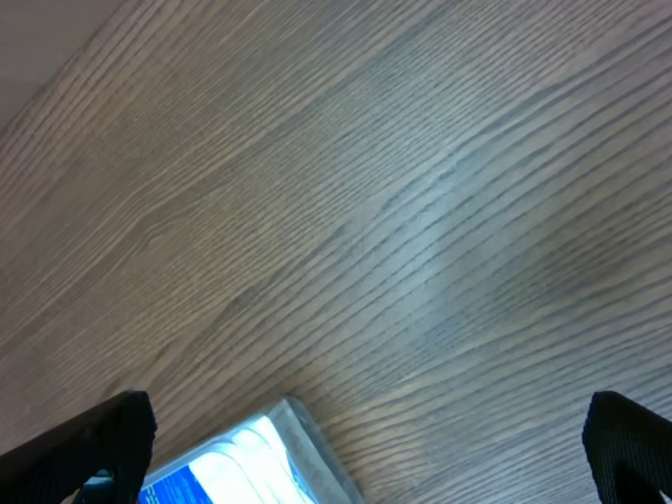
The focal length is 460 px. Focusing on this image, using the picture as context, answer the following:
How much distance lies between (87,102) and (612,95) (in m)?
0.408

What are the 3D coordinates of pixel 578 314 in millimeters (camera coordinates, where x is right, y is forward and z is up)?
(159, 288, -41)

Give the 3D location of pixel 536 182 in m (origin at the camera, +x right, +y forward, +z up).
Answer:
(0.131, 0.287, 0.045)

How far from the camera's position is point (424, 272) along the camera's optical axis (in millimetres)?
319

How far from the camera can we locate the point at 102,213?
410 millimetres

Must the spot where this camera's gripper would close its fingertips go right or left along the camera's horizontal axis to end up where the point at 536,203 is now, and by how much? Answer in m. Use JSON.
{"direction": "right", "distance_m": 0.126}

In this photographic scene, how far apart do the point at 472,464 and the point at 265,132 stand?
290mm

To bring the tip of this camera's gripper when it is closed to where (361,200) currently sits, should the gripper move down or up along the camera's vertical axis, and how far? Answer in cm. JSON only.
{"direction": "up", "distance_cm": 7.1}

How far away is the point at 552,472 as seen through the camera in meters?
0.305

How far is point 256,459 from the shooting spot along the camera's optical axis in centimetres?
32.9

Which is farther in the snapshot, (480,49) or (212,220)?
(212,220)

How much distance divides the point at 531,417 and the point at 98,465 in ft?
0.972

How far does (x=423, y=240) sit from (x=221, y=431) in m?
0.241

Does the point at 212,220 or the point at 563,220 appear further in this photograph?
the point at 212,220

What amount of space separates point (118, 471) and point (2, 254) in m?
0.470

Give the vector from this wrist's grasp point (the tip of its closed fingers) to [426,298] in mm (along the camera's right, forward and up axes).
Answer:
(59, 227, 1)

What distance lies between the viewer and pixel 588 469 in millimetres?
296

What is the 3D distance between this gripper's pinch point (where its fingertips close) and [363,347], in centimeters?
25.1

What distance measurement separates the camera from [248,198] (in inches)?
14.19

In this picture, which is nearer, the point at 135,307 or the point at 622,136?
the point at 622,136

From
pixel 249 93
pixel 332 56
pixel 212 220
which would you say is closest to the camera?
pixel 332 56

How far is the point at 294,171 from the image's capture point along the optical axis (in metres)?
0.344

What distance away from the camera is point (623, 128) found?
0.875 feet

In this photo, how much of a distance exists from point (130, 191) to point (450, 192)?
26.9 centimetres

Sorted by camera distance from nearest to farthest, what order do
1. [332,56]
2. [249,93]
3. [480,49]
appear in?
[480,49] → [332,56] → [249,93]

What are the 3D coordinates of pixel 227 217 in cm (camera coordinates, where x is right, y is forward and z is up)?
(-8.6, 36.9, 2.8)

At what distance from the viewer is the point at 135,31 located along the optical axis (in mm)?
377
